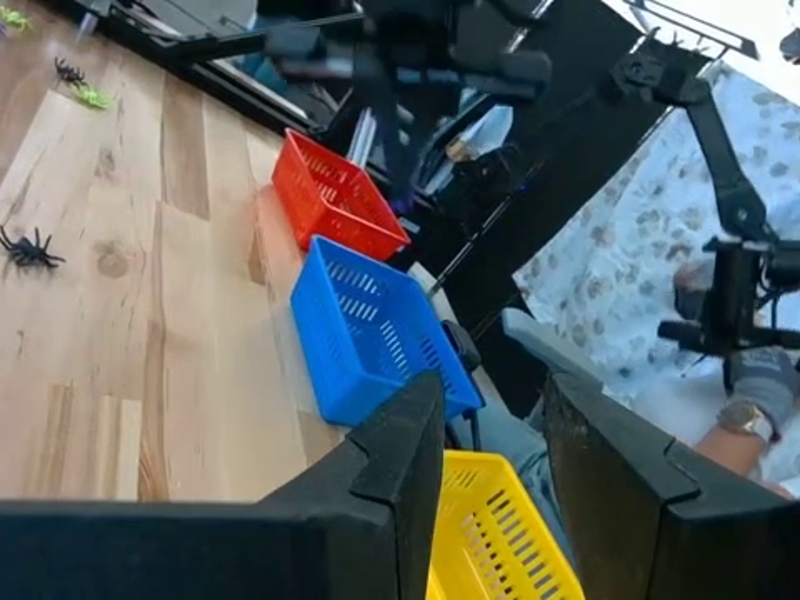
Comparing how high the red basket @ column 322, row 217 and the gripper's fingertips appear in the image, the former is higher.
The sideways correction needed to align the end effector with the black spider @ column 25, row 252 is 24.9 cm left.
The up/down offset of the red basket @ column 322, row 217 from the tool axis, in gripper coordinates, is 4.0 cm down.
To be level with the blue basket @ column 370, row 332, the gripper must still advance 34.9 cm.
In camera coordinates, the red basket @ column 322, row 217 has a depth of 50.4 cm.
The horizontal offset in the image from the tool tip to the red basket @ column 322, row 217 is 13.1 cm left.
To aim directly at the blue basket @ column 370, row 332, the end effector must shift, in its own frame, down.
